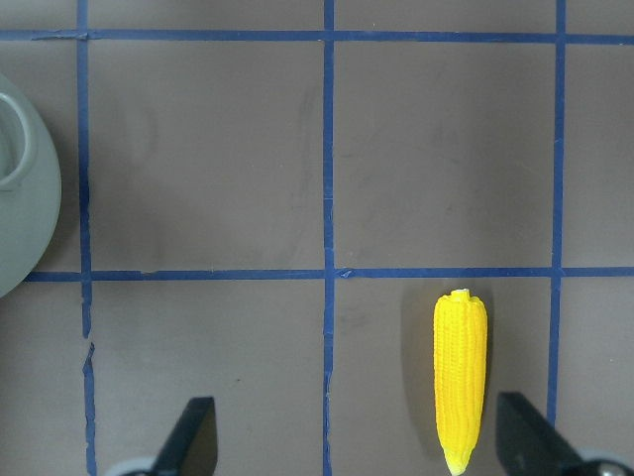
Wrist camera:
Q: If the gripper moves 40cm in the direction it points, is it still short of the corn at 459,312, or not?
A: no
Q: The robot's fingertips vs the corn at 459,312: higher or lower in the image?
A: lower
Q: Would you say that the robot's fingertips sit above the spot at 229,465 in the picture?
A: yes
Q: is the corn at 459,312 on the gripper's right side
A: yes
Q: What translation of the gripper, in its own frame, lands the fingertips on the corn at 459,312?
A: right by 11.8cm, then down by 4.0cm, then forward by 27.2cm
